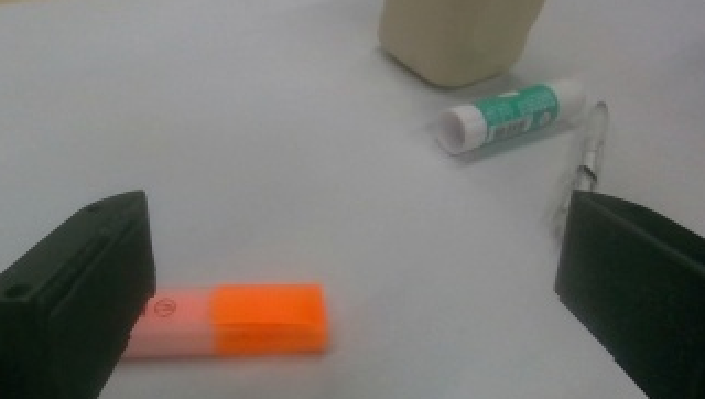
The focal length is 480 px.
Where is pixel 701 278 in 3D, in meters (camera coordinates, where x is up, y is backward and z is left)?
(-0.011, -0.071, -0.048)

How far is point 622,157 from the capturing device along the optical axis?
0.296 metres

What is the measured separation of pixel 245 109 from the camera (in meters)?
0.280

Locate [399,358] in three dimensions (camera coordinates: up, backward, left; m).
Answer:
(-0.060, -0.184, -0.017)

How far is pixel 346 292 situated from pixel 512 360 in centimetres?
6.8

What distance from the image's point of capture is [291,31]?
0.354 meters

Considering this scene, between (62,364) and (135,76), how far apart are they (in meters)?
0.268

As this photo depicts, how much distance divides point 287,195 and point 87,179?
99 millimetres

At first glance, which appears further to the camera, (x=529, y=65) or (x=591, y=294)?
(x=529, y=65)

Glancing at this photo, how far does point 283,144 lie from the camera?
262mm

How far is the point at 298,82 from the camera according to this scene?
1.009 ft

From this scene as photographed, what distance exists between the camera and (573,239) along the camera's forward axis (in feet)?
0.311

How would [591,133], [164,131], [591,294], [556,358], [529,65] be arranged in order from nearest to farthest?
1. [591,294]
2. [556,358]
3. [164,131]
4. [591,133]
5. [529,65]

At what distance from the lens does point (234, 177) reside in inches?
9.38

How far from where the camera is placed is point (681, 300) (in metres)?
0.074

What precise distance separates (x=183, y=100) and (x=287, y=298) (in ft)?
0.517

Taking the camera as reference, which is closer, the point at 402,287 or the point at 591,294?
the point at 591,294

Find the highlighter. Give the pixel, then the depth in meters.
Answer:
(225,320), 0.169 meters
